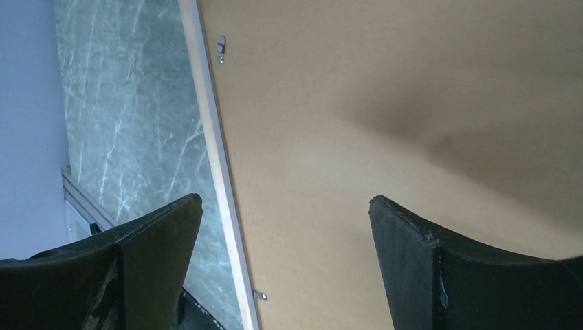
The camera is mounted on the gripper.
Work out how far the surface at x=496, y=35 is from the camera's viewpoint. -> Approximately 15.0 centimetres
Is the separation between the surface at x=557, y=124 and the camera under 29 centimetres? -> Yep
Tell me if the surface at x=166, y=217 is nearer to the camera than 20 centimetres. -> Yep
Between the surface at x=496, y=35 and the surface at x=210, y=134, how far is it? -> Approximately 23.0 centimetres
Order the surface at x=429, y=170 and the surface at x=210, y=134 by distance to the camera: which is closest? -> The surface at x=429, y=170
So which is further, the surface at x=425, y=153 or the surface at x=87, y=52? -> The surface at x=87, y=52
Distance between the surface at x=425, y=153 and the surface at x=429, y=170 please -> Approximately 1.1 centimetres
Give the 3D distance separating the surface at x=87, y=52 and the surface at x=166, y=217. -> Approximately 44.0 centimetres
